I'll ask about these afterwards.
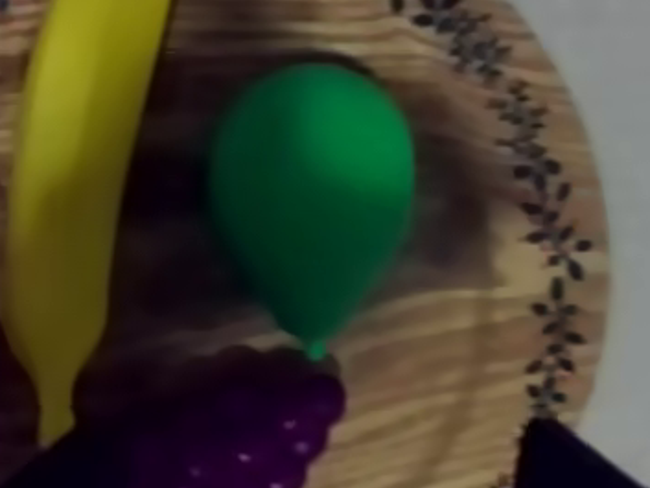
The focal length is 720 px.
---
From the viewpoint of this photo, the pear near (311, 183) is 19.2 cm away.
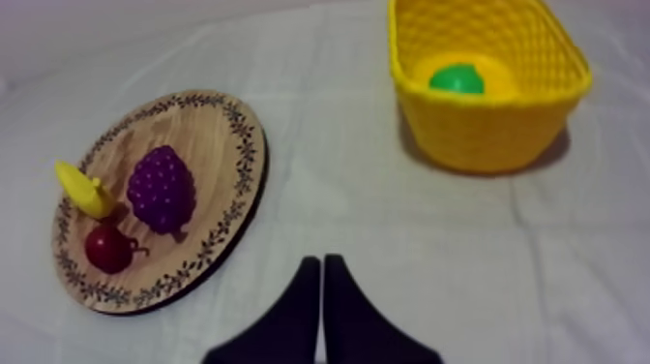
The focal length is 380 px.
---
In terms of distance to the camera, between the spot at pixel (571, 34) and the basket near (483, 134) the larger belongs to the spot at pixel (571, 34).
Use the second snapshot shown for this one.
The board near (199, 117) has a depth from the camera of 45.7 cm.
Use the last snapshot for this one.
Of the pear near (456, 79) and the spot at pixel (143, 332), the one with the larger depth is the pear near (456, 79).
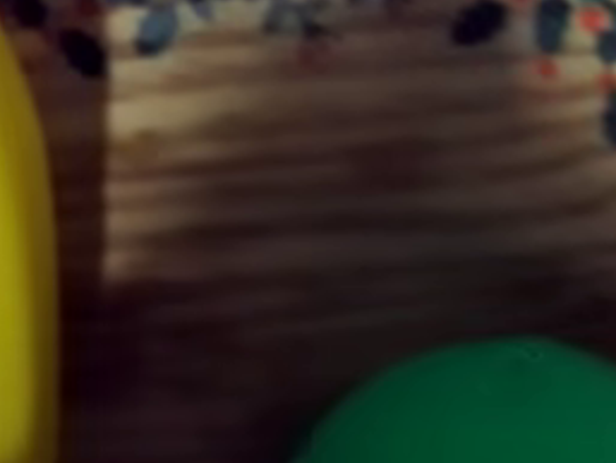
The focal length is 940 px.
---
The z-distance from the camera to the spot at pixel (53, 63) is 12.4 cm.
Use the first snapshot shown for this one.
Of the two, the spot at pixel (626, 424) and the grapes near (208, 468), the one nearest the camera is the grapes near (208, 468).
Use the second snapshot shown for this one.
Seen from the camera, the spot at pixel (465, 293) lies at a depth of 27.3 cm.
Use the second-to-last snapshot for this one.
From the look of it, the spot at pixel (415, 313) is 27.1 cm from the camera.
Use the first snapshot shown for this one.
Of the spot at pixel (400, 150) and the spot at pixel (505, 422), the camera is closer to the spot at pixel (400, 150).
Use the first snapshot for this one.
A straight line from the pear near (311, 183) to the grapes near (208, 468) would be 9.4 cm long.
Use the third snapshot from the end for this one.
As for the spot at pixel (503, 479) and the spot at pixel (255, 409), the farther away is the spot at pixel (503, 479).
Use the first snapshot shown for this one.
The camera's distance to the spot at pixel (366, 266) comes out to 20.5 cm.
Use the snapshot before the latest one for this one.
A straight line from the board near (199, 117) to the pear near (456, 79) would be 31.7 cm long.
